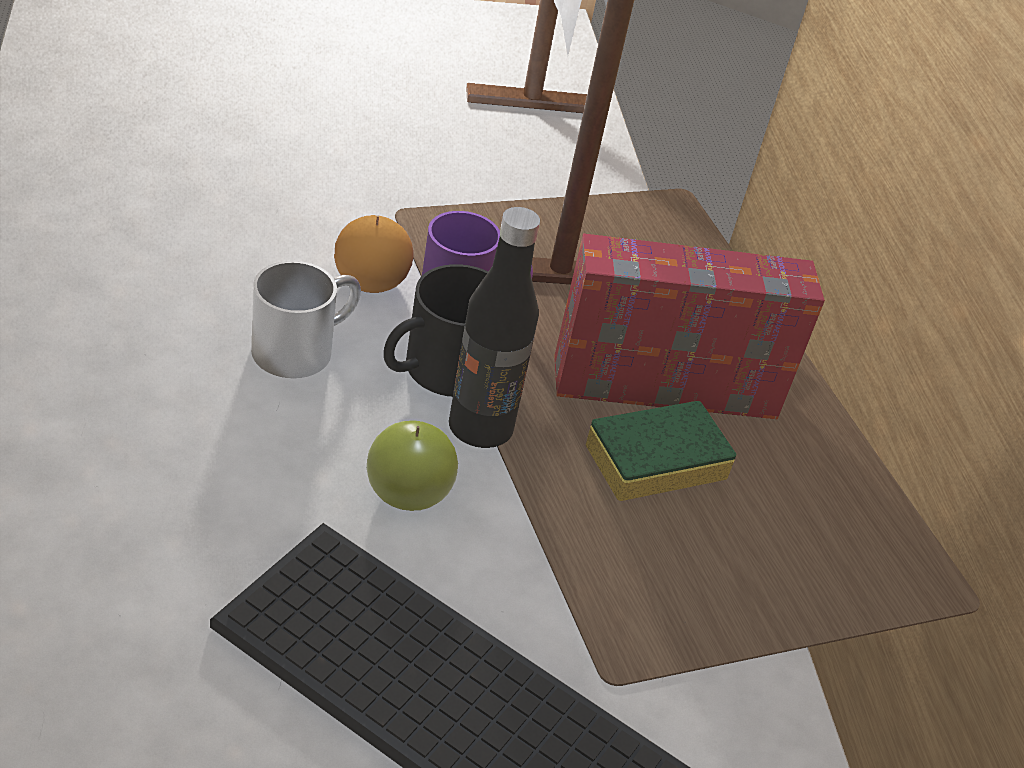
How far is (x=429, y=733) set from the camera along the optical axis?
971 mm

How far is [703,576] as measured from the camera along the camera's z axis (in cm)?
113.6

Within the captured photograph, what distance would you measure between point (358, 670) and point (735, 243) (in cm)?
135.6

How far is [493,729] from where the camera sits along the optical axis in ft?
3.210

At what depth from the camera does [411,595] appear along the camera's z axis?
105.8 cm

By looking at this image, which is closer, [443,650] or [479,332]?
[443,650]

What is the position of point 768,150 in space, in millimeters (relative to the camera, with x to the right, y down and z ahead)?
(391, -356, 2061)

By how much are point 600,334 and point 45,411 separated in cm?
48.9

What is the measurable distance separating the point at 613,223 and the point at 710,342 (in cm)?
30.9

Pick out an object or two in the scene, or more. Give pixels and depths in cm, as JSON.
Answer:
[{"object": "bottle", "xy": [498, 338], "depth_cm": 112.2}, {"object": "sponge", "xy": [659, 450], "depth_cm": 119.3}]

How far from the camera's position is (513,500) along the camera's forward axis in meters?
1.170

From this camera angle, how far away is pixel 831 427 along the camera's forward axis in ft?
4.269

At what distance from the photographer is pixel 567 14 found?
4.444 feet

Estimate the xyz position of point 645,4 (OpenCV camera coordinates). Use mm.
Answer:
(341, -969, 3457)

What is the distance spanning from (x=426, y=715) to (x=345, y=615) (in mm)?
106

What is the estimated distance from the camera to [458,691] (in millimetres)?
998

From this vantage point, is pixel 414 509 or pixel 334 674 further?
pixel 414 509

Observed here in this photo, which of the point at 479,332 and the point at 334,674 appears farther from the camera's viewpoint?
the point at 479,332
